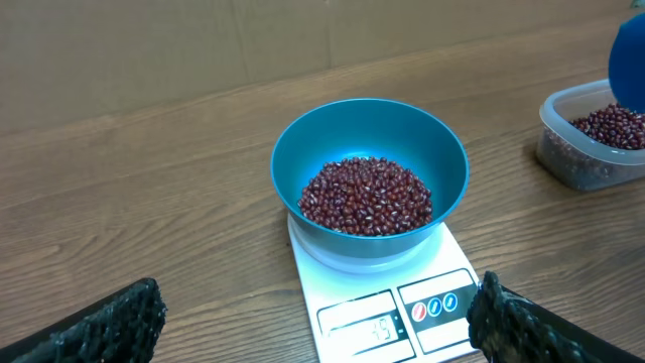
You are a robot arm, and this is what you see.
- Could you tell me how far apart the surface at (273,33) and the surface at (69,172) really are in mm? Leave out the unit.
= 363
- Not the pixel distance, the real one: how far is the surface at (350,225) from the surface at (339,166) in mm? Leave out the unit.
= 81
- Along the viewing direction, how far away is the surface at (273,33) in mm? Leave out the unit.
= 530
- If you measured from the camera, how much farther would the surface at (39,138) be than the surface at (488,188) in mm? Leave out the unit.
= 116
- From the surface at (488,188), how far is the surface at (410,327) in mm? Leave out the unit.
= 204
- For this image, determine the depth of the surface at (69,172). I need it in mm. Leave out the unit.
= 446
